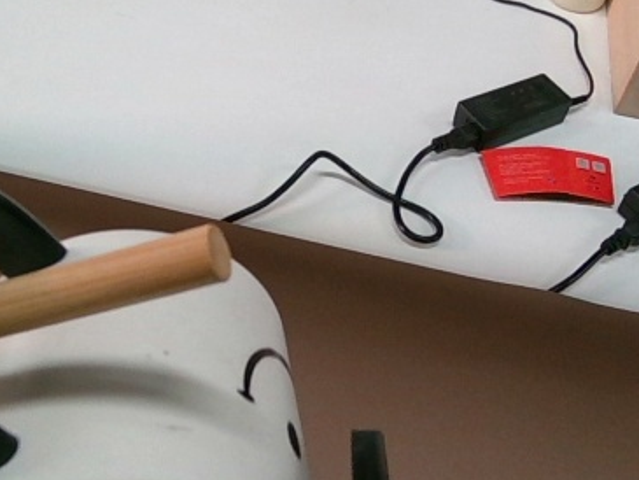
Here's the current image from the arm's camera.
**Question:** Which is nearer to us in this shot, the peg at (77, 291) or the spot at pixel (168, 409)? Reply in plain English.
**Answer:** Pretty sure it's the peg at (77, 291).

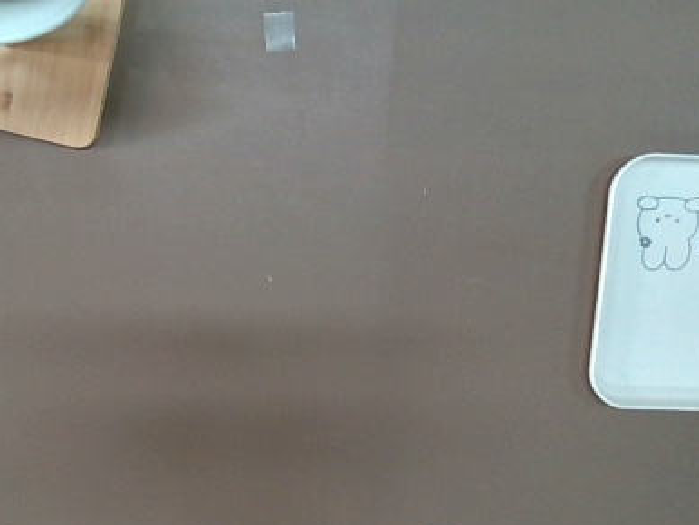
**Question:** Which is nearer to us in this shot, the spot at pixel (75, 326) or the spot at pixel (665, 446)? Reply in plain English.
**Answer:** Pretty sure it's the spot at pixel (75, 326).

